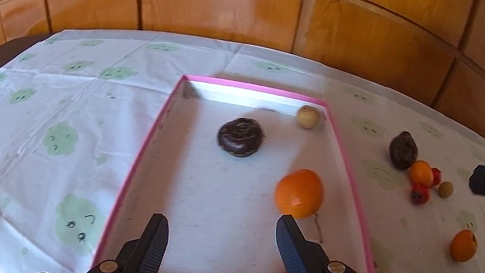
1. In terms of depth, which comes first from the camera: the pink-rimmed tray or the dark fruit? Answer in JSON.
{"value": "pink-rimmed tray"}
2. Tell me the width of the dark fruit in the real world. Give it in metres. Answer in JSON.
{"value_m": 0.044}
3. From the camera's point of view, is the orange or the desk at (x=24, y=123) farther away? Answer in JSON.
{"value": "desk"}
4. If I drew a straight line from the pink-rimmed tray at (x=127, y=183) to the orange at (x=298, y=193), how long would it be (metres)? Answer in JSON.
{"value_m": 0.128}
